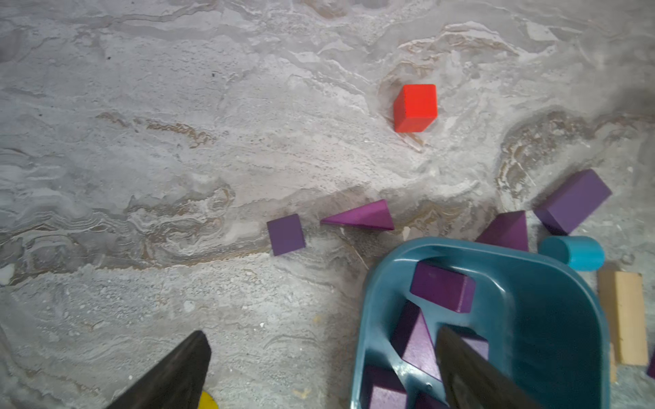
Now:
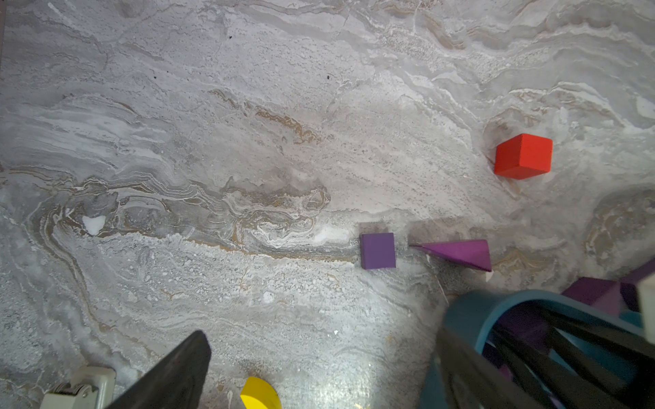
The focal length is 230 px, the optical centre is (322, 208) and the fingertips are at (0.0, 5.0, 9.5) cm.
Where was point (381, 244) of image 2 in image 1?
[287, 227]
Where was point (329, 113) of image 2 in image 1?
[219, 110]
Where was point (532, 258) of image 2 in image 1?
[446, 206]
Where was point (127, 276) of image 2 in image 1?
[45, 317]
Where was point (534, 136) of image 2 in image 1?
[417, 85]
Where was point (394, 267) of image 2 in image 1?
[305, 247]
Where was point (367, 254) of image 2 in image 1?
[274, 240]
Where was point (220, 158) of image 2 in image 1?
[118, 180]
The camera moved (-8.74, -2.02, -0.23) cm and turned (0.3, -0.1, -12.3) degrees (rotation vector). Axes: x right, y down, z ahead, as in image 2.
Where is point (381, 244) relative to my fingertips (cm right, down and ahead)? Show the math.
In image 1: (287, 227)
Lens distortion: small
Without the rotation = (287, 227) rotated by (-0.3, 0.1, 12.3) degrees = (284, 220)
Parallax in x = 284 - 381 = -97 px
Pixels from centre = 284 - 322 = -38 px
Depth = (focal length · move right - pixels from centre · move ahead) / parallax = (230 · (-8.74) - (-38) · (-0.23)) / (-97) = (-2010.2 - 8.74) / (-97) = -2018.94 / (-97) = 20.8 cm
Right of the camera ≈ 5.4 cm
Down from the camera ≈ 3.0 cm
Offset = (right, down, depth) - fingertips = (5.4, 3.0, 20.8) - (0.0, 5.0, 9.5) = (5.4, -2.0, 11.3) cm
Between the fingers? no
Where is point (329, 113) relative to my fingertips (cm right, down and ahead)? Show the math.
In image 1: (219, 110)
Lens distortion: small
Without the rotation = (219, 110) rotated by (-0.3, 0.1, 12.3) degrees = (243, 92)
Parallax in x = 243 - 329 = -86 px
Pixels from centre = 243 - 322 = -79 px
Depth = (focal length · move right - pixels from centre · move ahead) / parallax = (230 · (-8.74) - (-79) · (-0.23)) / (-86) = (-2010.2 - 18.17) / (-86) = -2028.37 / (-86) = 23.6 cm
Right of the camera ≈ 0.7 cm
Down from the camera ≈ -9.2 cm
Offset = (right, down, depth) - fingertips = (0.7, -9.2, 23.6) - (0.0, 5.0, 9.5) = (0.7, -14.2, 14.1) cm
Between the fingers? no
